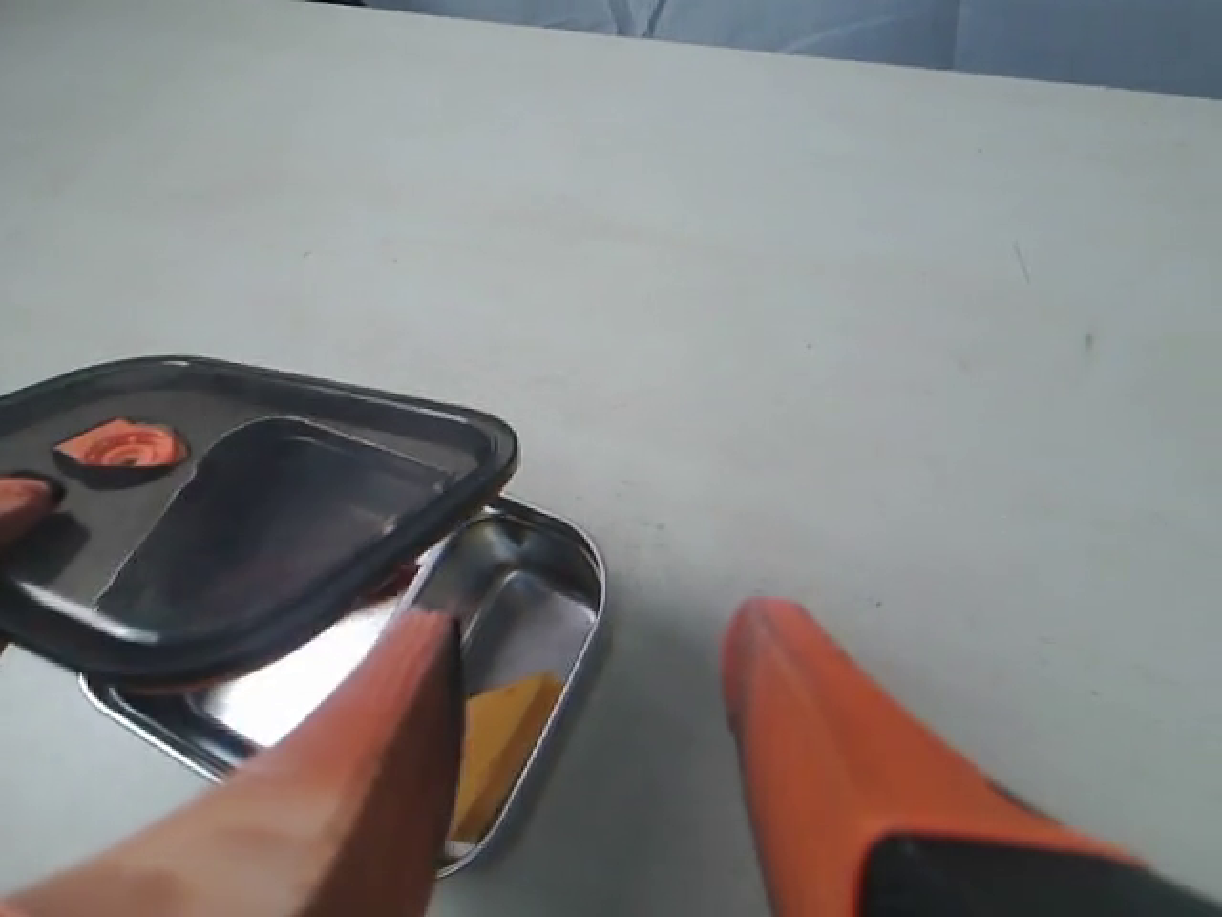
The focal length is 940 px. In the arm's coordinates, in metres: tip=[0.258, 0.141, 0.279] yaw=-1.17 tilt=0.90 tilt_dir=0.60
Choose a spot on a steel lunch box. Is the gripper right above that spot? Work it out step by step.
Steel lunch box: at (571, 581)
Going straight down, the gripper lands at: (773, 868)
Gap right in the picture ≈ -0.083 m
Gap up in the picture ≈ 0.120 m
Picture right, in the arm's axes = (cos(yaw), sin(yaw)) = (cos(-1.17), sin(-1.17)) = (0.390, -0.921)
Picture up, in the arm's axes = (-sin(yaw), cos(yaw)) = (0.921, 0.390)
Move = gap right × picture right + gap up × picture up = -0.083 × (0.390, -0.921) + 0.120 × (0.921, 0.390) = (0.078, 0.123) m
Target = tip + move = (0.258, 0.141) + (0.078, 0.123) = (0.336, 0.264) m
Length of the move = √(0.078² + 0.123²) = 0.146 m
Lined up (within 0.02 m)? 0.146 ≥ 0.02, so no
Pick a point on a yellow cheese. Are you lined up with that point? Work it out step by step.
Yellow cheese: at (501, 730)
Going straight down, the gripper lands at: (773, 868)
Gap right in the picture ≈ -0.104 m
Gap up in the picture ≈ 0.049 m
Picture right, in the arm's axes = (cos(yaw), sin(yaw)) = (cos(-1.17), sin(-1.17)) = (0.390, -0.921)
Picture up, in the arm's axes = (-sin(yaw), cos(yaw)) = (0.921, 0.390)
Move = gap right × picture right + gap up × picture up = -0.104 × (0.390, -0.921) + 0.049 × (0.921, 0.390) = (0.005, 0.115) m
Target = tip + move = (0.258, 0.141) + (0.005, 0.115) = (0.263, 0.256) m
Length of the move = √(0.005² + 0.115²) = 0.115 m
Lined up (within 0.02 m)? 0.115 ≥ 0.02, so no
